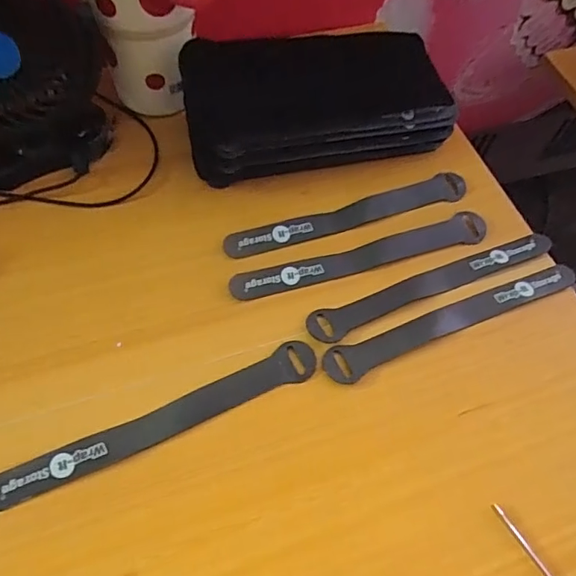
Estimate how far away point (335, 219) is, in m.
0.371
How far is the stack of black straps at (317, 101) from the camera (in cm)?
37.7
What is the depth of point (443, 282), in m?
0.344
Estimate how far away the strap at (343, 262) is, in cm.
35.6
